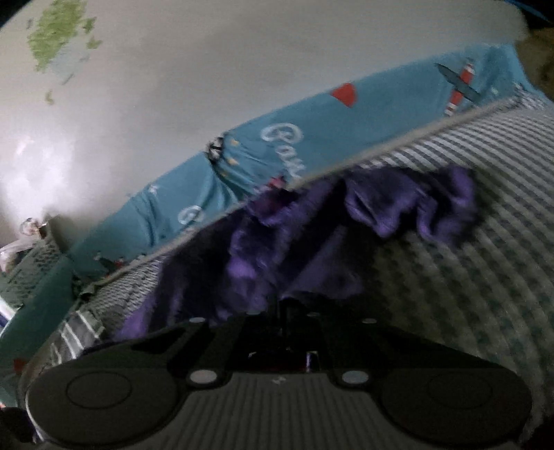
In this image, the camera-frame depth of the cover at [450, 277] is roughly 0.208 meters.
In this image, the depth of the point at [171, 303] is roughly 0.346 meters.
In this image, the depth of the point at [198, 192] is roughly 0.605 meters.
